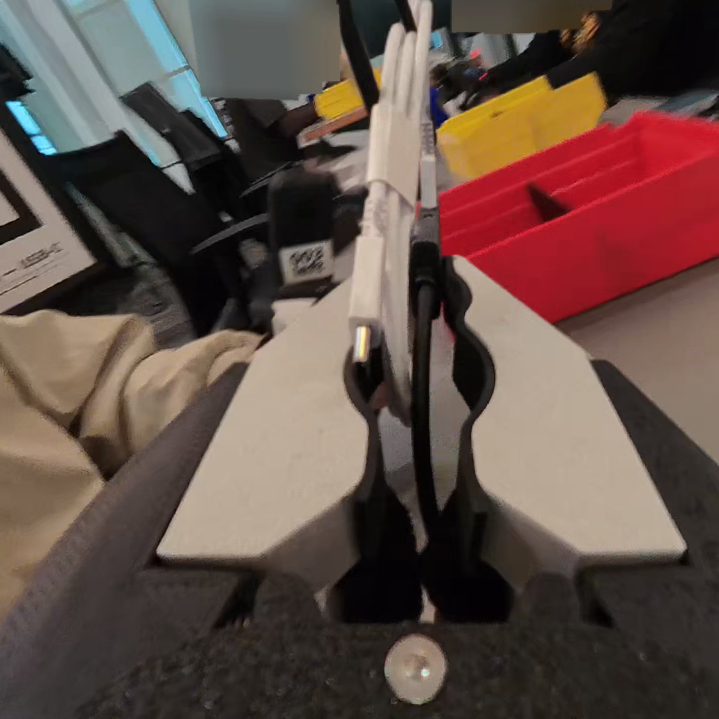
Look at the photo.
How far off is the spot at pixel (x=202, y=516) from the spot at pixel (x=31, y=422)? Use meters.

0.445 meters

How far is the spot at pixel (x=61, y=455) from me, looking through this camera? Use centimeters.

44.8 centimeters

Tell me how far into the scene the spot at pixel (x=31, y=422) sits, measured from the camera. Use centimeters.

45.2 centimeters

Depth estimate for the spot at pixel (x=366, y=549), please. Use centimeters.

8.2 centimeters

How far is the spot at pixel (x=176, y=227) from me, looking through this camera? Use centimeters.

147.2 centimeters

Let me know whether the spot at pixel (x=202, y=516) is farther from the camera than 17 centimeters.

no

